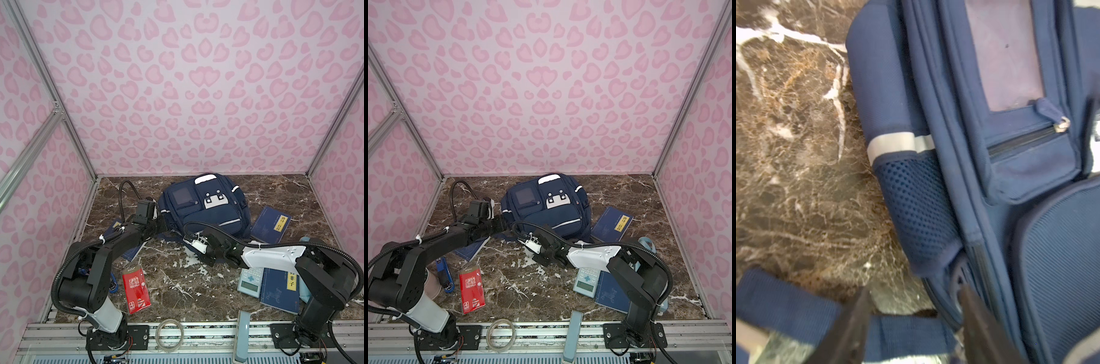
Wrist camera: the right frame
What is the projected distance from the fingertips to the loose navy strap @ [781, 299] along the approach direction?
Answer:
About 1.7 centimeters
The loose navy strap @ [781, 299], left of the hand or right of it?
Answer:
Left
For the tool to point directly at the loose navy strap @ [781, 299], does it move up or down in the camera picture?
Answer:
Down
